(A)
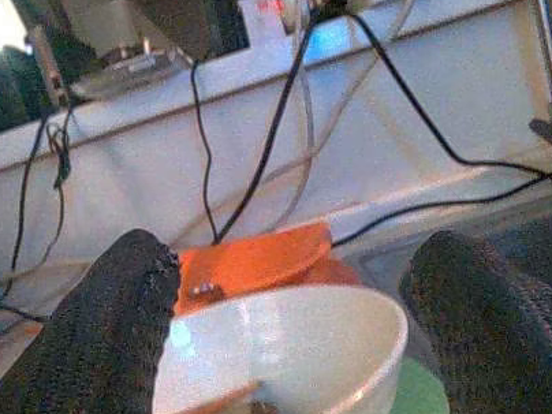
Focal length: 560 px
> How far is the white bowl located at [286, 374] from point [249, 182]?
About 35.6 cm
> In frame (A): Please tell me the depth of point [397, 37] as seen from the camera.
About 57.3 cm
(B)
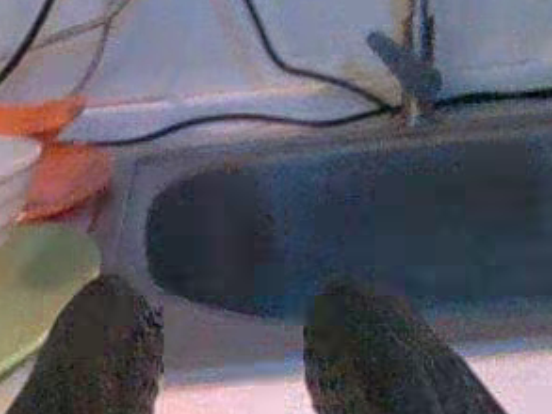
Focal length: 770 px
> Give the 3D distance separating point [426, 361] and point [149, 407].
About 3.4 cm
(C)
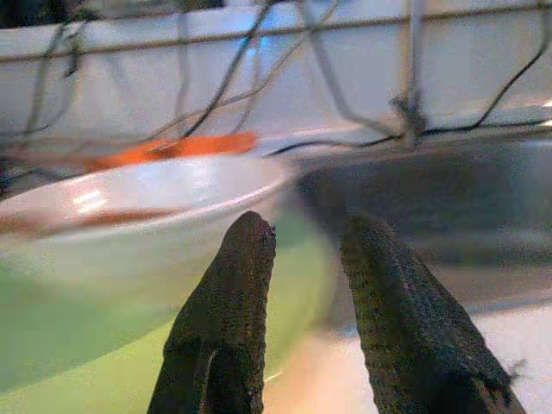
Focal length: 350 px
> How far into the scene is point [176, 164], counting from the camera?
About 26.7 cm
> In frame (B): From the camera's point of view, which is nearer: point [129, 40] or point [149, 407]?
Point [149, 407]
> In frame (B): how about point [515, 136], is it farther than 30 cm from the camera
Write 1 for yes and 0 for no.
1
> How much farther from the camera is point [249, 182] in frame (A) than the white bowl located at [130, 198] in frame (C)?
35.5 cm
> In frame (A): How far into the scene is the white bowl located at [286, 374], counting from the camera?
About 26.4 cm
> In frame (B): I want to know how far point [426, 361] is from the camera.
About 7.8 cm
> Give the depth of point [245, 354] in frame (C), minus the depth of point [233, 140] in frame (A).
-53.5 cm
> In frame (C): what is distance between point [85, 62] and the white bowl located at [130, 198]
About 39.8 cm
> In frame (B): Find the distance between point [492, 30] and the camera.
About 71.0 cm
